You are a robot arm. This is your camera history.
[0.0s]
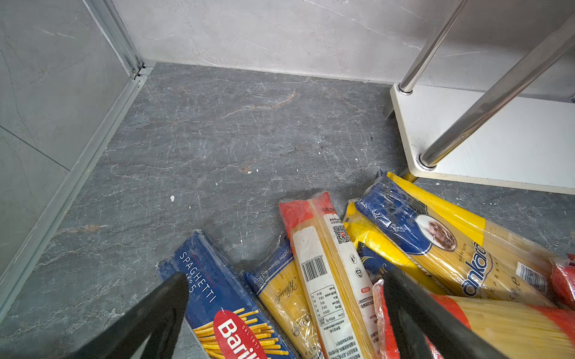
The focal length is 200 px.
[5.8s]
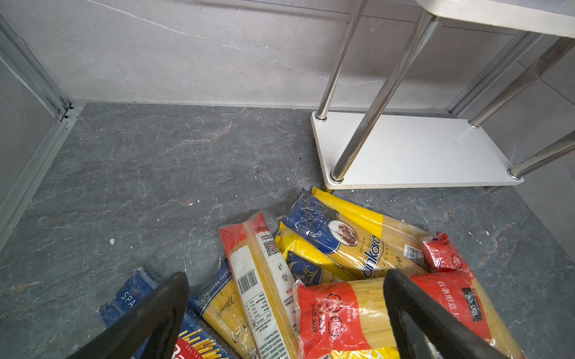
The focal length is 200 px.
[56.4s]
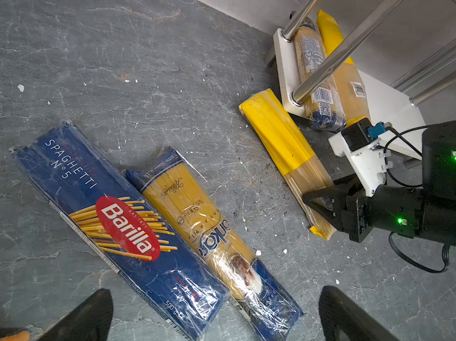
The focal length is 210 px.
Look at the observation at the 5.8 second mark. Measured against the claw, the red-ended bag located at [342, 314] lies right.
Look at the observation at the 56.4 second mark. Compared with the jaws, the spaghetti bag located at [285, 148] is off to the right.
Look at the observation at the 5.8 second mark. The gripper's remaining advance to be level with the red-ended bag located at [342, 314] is 90 mm.
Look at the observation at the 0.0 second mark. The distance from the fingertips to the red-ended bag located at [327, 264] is 165 mm.
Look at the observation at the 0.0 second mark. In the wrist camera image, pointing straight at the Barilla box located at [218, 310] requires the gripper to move down.
